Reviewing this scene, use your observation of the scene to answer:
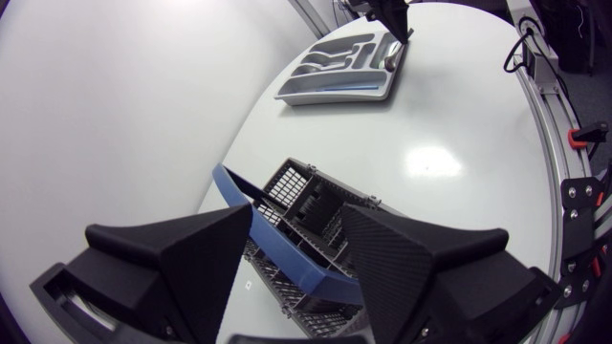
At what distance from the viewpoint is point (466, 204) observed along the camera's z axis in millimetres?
228

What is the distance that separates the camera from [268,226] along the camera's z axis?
0.448 feet

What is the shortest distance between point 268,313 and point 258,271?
0.515ft

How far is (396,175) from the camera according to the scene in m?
0.329

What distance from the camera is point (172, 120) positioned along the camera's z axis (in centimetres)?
63.0

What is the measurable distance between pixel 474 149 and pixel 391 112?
0.191 meters

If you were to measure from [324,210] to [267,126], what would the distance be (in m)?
0.440

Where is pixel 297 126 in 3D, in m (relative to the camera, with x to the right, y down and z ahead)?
(0.002, -0.079, 0.582)

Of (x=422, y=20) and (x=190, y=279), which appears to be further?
(x=422, y=20)

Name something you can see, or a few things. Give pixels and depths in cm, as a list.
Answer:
- blue handle (288, 257): 11.7 cm

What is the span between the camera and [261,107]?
80.6cm

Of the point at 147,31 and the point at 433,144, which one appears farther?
the point at 147,31

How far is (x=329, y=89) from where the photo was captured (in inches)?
23.14

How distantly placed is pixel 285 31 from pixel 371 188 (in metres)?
1.007

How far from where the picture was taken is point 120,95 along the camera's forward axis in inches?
19.13

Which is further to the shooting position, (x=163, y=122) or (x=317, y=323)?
(x=163, y=122)

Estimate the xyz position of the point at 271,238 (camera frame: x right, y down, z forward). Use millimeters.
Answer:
(-16, 52, 130)

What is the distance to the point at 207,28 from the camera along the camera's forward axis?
711 millimetres
